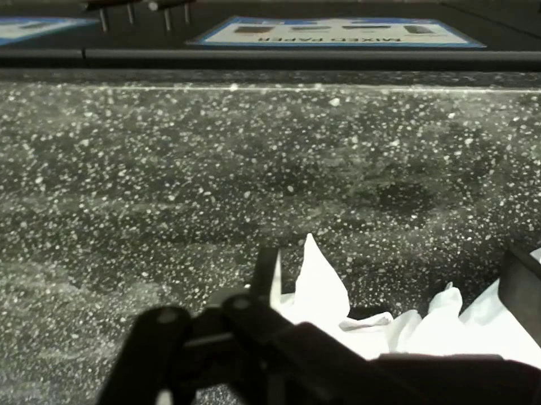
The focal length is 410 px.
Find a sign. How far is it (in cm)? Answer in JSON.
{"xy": [245, 31], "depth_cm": 48.4}
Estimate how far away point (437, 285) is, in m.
0.286
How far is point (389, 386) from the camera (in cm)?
7.6
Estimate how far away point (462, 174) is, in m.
0.243
